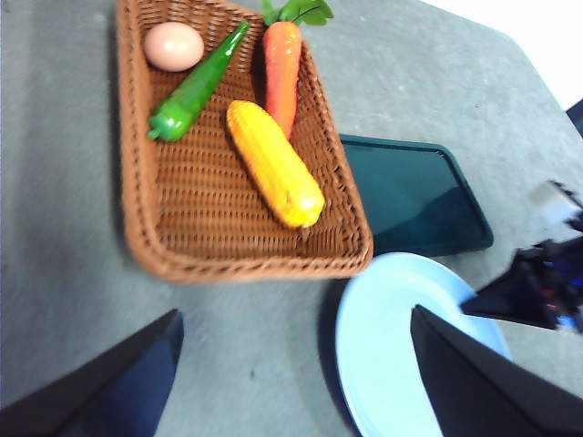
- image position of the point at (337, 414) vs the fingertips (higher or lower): Lower.
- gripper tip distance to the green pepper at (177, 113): 27.0 cm.
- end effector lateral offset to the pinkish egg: Left by 11.7 cm.
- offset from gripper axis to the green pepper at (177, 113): Left by 10.2 cm / up by 3.3 cm.
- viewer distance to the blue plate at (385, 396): 35.6 cm.
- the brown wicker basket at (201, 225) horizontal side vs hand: Left.
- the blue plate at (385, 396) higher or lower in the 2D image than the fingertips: Lower.
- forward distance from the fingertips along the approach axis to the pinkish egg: 31.1 cm.
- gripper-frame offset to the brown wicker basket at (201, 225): Left by 8.2 cm / down by 5.5 cm / forward by 21.6 cm.
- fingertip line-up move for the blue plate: Right by 7.4 cm / down by 19.7 cm.
